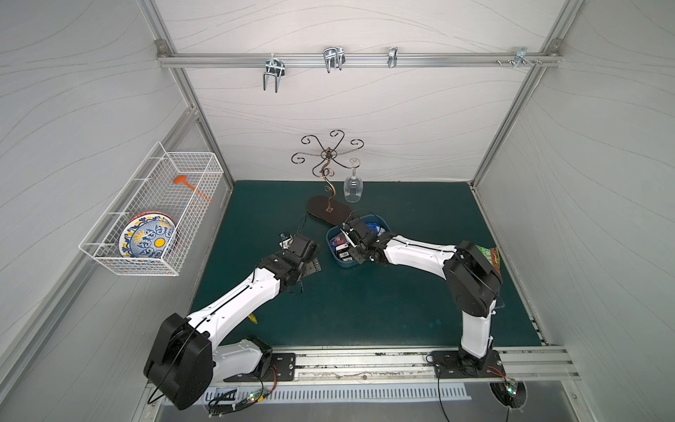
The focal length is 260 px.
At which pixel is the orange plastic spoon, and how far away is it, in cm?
(181, 179), 79.4 cm
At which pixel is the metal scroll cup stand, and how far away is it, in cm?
(330, 209), 111.1 cm
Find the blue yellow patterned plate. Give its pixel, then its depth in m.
(146, 235), 0.632 m
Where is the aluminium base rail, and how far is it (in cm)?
(327, 364), 76.2 cm
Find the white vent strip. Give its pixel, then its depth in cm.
(287, 393), 71.5 cm
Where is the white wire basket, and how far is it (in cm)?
(154, 223), 63.1 cm
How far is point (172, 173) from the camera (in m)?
0.801
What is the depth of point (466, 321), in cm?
58.5
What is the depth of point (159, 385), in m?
0.410
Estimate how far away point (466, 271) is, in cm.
50.5
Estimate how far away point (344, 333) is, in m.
0.830
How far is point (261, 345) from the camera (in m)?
0.658
